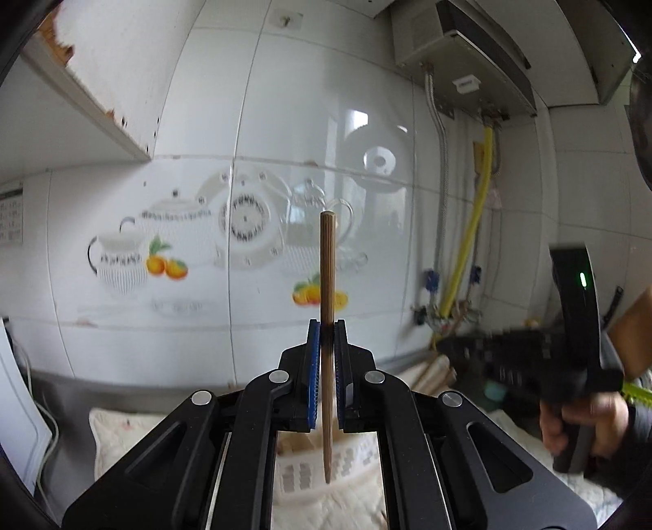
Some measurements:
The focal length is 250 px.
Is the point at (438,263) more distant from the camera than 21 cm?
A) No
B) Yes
B) Yes

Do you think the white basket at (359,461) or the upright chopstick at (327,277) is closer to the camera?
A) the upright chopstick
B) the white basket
A) the upright chopstick

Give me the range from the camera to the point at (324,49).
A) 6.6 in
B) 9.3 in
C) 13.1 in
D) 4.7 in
C) 13.1 in

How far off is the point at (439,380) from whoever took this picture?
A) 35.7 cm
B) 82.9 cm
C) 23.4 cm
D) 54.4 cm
D) 54.4 cm

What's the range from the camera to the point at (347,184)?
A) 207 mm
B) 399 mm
B) 399 mm

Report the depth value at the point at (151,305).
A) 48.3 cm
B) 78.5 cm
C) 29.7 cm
C) 29.7 cm

